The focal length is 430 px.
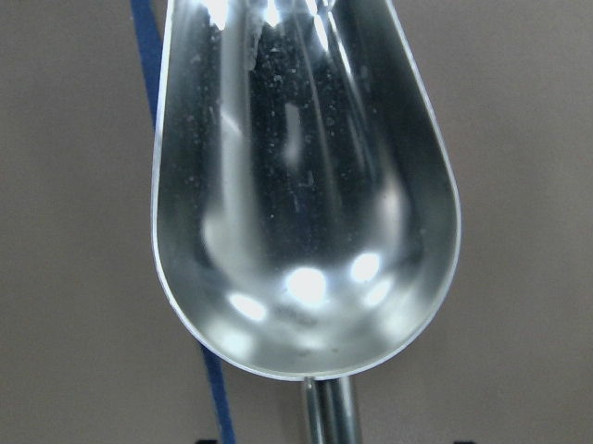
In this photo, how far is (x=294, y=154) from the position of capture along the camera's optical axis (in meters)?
0.17

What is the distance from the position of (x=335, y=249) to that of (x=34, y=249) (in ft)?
0.42

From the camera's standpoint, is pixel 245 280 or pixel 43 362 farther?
pixel 43 362

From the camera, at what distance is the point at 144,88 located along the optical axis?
0.17 m

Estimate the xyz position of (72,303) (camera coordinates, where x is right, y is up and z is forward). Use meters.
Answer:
(-0.097, -0.036, 0.184)

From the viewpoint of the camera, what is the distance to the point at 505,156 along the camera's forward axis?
0.18 meters

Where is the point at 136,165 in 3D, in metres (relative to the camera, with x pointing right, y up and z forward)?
(-0.067, 0.023, 0.177)

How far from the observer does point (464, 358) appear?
187 mm

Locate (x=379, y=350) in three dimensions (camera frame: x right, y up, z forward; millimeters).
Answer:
(30, -47, 155)

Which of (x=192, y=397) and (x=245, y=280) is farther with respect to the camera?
(x=192, y=397)

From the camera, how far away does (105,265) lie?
182 millimetres

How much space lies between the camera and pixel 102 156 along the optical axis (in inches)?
6.96

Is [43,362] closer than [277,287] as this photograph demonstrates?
No

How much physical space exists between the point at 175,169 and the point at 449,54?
118 millimetres

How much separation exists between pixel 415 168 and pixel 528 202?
5.4 cm

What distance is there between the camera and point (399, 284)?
0.537 ft

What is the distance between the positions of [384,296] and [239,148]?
0.08 m

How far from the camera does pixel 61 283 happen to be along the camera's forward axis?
0.18 metres

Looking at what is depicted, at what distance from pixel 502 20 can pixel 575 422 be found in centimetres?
17.7

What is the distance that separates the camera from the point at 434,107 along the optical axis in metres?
0.17

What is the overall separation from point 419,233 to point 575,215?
72mm
